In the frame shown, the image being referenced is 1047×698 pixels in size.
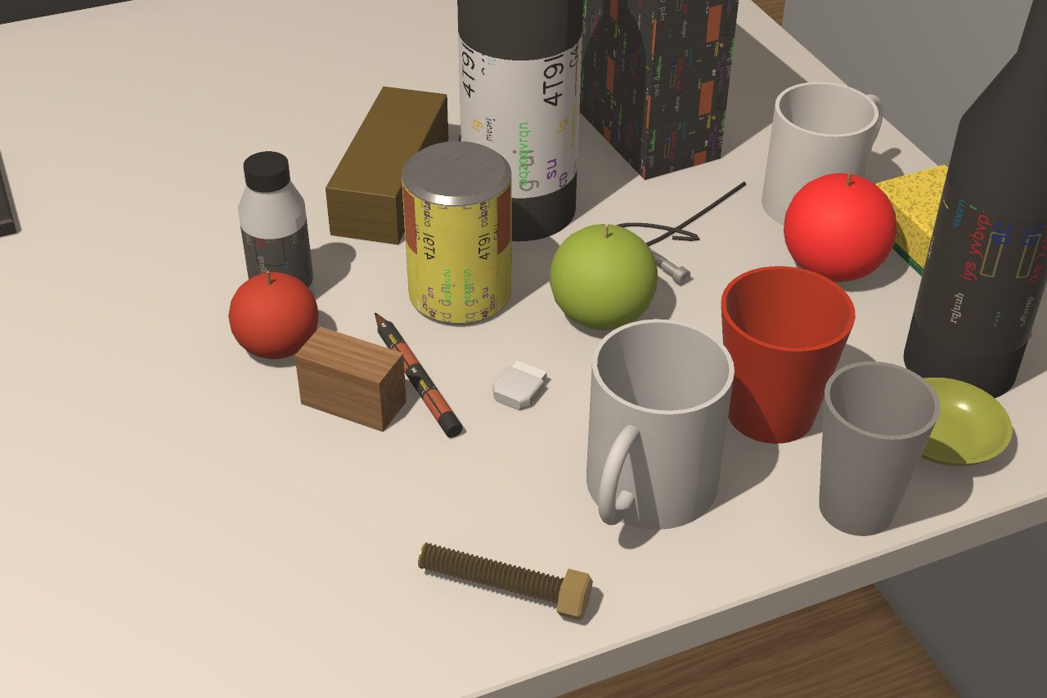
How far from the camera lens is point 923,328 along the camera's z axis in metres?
0.949

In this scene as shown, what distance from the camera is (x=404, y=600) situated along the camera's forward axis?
0.831 metres

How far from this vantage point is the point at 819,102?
1106 millimetres

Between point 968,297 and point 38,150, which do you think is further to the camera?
point 38,150

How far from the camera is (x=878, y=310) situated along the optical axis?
1.029 m

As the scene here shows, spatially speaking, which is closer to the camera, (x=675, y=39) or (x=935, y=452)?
(x=935, y=452)

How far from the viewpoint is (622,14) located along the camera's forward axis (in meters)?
1.101

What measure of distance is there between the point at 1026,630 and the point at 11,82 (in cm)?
118.5

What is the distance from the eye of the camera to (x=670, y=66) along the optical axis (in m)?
1.088

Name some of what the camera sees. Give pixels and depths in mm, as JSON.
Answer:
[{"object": "plug", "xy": [519, 385], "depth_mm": 952}, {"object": "mug", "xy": [655, 440], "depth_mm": 823}]

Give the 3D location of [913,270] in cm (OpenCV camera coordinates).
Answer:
(28.8, -5.8, 106.4)

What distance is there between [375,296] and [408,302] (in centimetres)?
2.5

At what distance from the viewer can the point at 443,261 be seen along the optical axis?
38.35 inches

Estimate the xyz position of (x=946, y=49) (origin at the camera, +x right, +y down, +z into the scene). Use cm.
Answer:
(42.7, -30.3, 145.2)

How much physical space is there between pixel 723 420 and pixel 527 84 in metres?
0.298

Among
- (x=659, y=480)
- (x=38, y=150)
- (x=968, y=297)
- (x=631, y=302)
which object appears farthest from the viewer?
(x=38, y=150)

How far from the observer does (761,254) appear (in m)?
1.078

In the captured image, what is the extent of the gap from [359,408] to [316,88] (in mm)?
423
